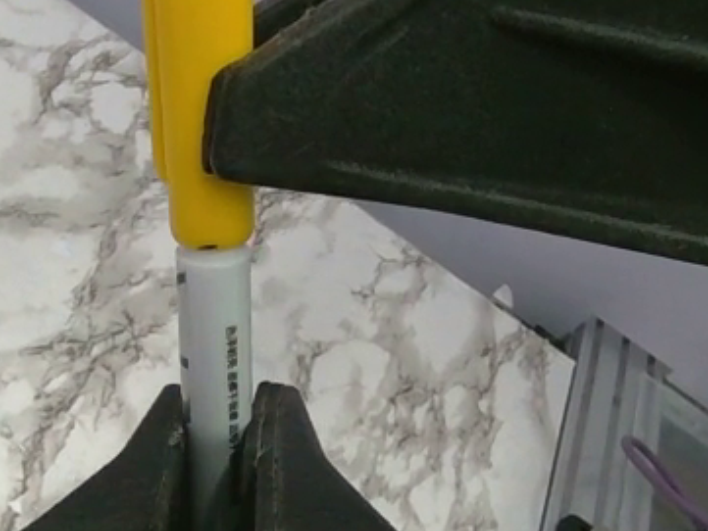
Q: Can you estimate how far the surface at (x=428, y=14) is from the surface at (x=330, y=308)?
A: about 54.3 cm
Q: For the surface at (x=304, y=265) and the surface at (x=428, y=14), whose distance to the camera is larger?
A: the surface at (x=304, y=265)
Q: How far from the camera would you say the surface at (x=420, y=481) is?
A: about 58.8 cm
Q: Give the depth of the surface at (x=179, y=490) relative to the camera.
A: about 9.3 cm
